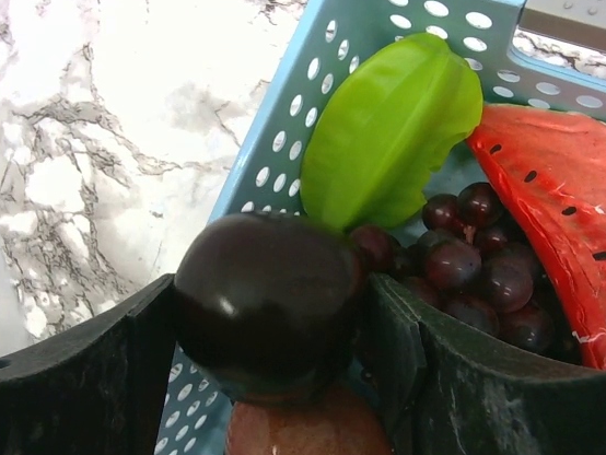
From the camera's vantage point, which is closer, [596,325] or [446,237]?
[596,325]

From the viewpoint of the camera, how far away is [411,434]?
9.6 cm

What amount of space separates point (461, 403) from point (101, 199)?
0.273 metres

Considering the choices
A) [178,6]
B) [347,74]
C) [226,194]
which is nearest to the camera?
[226,194]

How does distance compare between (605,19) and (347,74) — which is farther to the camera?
(347,74)

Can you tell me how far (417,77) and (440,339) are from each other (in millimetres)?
104

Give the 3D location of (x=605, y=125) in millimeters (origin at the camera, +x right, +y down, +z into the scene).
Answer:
(114, -39, 163)

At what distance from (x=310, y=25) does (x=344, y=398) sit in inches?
5.34

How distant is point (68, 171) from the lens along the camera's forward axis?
0.296m

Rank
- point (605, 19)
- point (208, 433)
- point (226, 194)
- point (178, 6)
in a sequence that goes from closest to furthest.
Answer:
point (605, 19)
point (226, 194)
point (208, 433)
point (178, 6)

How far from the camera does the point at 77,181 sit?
292 millimetres

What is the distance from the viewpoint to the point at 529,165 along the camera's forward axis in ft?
0.532

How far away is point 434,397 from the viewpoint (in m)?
0.082

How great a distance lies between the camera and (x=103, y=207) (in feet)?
0.931

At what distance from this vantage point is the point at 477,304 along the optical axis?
14.6 centimetres

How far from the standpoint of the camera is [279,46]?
0.245m

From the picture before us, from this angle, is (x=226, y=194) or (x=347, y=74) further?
(x=347, y=74)

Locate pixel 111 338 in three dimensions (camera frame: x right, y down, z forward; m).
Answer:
(-0.040, 0.023, 0.089)

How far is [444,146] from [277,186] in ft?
0.227

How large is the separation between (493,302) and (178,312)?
103mm

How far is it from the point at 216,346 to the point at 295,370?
0.023 m

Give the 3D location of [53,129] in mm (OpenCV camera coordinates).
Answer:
(-179, -70, 302)

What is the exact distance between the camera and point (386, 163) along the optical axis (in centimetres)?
16.1
